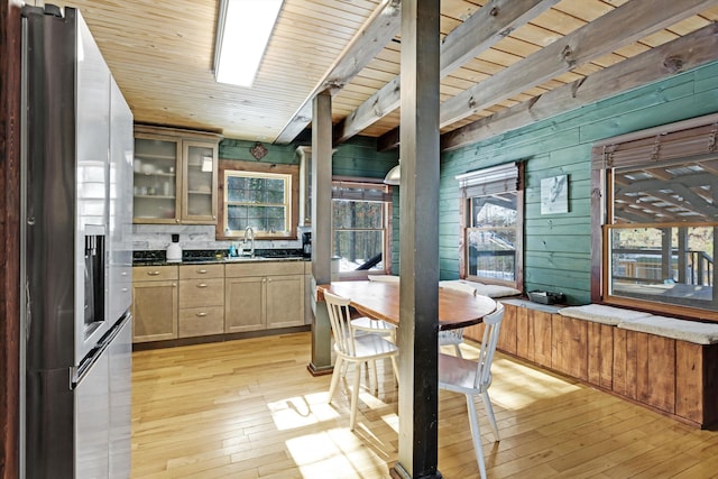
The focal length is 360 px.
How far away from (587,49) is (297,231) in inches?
151

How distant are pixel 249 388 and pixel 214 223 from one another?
234 cm

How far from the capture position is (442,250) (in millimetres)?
5516

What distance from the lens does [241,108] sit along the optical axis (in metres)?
3.65

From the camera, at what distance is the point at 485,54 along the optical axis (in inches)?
117

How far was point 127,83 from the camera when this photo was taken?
311cm

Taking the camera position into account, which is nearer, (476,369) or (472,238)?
(476,369)

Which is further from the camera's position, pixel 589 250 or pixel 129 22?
pixel 589 250

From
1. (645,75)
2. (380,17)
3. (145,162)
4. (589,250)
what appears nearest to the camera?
(380,17)

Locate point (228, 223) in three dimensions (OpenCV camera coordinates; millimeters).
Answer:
(-1766, -212, 4832)

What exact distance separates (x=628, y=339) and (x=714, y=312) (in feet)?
2.12

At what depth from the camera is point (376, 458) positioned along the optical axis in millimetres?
2033

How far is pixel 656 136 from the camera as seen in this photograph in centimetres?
301

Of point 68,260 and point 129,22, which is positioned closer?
point 68,260

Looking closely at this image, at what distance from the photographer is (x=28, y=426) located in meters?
0.89

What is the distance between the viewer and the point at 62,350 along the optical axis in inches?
36.3

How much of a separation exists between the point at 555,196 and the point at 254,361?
358cm

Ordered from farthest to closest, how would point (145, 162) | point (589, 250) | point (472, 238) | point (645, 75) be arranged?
point (472, 238) → point (145, 162) → point (589, 250) → point (645, 75)

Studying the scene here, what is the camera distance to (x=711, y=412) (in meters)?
2.39

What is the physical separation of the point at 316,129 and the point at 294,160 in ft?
6.19

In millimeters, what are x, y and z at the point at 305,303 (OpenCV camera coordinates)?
(-675, 810, 4531)

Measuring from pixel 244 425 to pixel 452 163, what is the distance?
173 inches

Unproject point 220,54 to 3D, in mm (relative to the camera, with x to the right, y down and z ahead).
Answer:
(-973, -1299, 2510)
